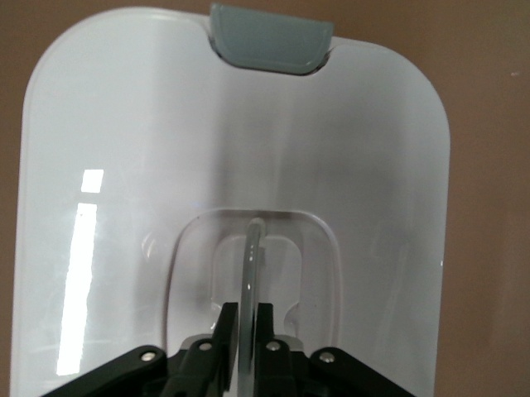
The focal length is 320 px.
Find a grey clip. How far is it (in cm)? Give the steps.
Pixel: (260, 40)
Edges: (212, 32), (326, 51)
Size in the image = sqrt((326 - 212)^2 + (51 - 32)^2) = 116 px
True size: about 6.2 cm
Depth = focal length * true size / size in the image = 320 * 6.2 / 116 = 17.1 cm
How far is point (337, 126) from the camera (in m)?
0.19
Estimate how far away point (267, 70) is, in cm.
17.9
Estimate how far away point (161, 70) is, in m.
0.17
